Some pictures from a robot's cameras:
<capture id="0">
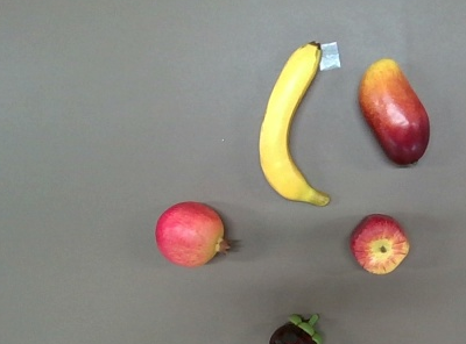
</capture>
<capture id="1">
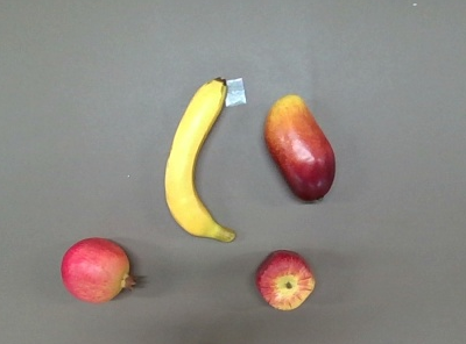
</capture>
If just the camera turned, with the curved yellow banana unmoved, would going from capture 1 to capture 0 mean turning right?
no
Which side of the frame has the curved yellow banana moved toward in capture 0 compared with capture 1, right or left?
right
